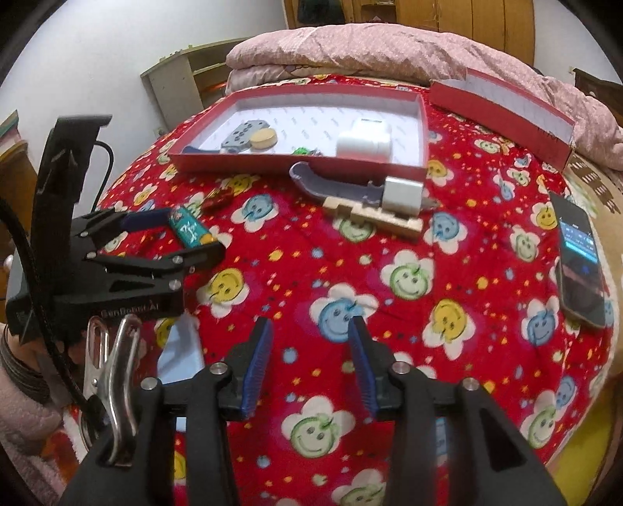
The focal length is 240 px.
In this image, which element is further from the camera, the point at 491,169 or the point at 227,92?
the point at 227,92

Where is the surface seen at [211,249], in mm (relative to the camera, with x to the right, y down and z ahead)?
(-72, -9, 162)

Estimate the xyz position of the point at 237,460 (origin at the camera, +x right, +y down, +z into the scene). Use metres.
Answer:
(-0.045, 0.120, 0.102)

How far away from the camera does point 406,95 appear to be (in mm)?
236

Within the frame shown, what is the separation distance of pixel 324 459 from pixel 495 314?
14.1 centimetres

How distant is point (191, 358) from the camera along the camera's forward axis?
5.10 inches

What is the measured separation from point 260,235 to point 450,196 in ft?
0.54

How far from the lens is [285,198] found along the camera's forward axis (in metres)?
0.20

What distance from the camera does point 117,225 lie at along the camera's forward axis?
0.15 meters

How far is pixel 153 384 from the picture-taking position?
0.06 meters

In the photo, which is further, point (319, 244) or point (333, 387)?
point (319, 244)

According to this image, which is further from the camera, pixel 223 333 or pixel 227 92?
pixel 227 92

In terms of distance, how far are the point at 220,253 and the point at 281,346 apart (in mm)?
83

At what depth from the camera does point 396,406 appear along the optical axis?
0.06 metres

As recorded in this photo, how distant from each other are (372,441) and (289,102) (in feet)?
1.29

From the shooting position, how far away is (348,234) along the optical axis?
0.17m

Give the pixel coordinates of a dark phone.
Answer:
(580,265)

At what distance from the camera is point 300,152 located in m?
0.20
